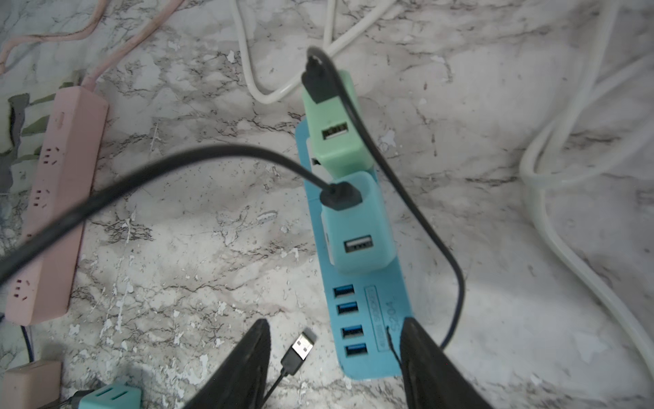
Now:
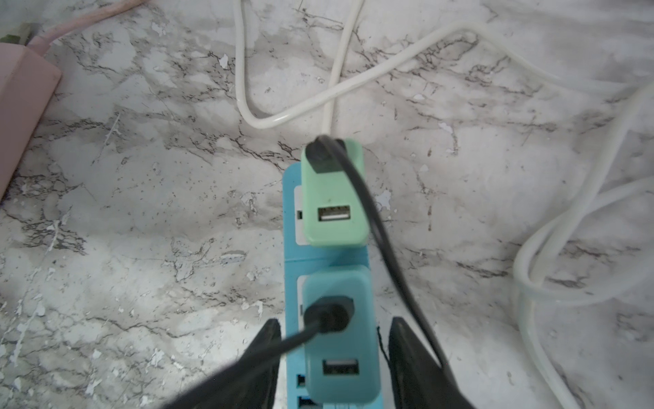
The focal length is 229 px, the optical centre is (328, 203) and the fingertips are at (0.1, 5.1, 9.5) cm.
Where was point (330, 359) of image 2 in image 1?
[349, 240]
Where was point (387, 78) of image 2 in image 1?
[375, 29]
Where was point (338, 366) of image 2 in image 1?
[356, 245]
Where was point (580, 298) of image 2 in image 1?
[582, 173]
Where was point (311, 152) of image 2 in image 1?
[307, 79]
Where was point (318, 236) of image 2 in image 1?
[325, 151]
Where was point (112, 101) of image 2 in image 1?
[150, 115]
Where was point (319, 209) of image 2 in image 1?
[322, 131]
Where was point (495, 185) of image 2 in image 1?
[493, 100]
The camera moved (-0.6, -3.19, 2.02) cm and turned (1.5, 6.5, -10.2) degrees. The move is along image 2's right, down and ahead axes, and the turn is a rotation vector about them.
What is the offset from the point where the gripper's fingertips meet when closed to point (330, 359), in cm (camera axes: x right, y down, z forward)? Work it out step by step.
In image 1: (349, 240)
Lens distortion: small
Corrected for the turn = (349, 240) rotated by (-1.5, -6.5, 10.2) degrees = (316, 247)
Disparity in y = 247 - 359 = -112 px
Pixels from centre = 247 - 203 = 44 px
Depth = (focal length · move down - pixels from centre · move ahead) / disparity = (229 · (-3.19) - 44 · 2.02) / (-112) = (-730.51 - 88.88) / (-112) = -819.39 / (-112) = 7.3 cm
Right of the camera ≈ 0.1 cm
Down from the camera ≈ 4.7 cm
From the fingertips = (right, down, depth) - fingertips = (0.1, 4.7, 7.3) - (0.1, 5.1, 9.5) = (0.0, -0.4, -2.2) cm
Between the fingers? maybe
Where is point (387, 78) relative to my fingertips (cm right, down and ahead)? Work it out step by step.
In image 1: (375, 29)
Lens distortion: small, but non-square pixels can throw off triangulation
Depth by eye ≈ 18.0 cm
Right of the camera ≈ 4.6 cm
Down from the camera ≈ -9.1 cm
From the fingertips = (right, down, depth) - fingertips = (4.6, -9.1, 18.0) - (0.1, 5.1, 9.5) = (4.5, -14.2, 8.5) cm
Between the fingers? no
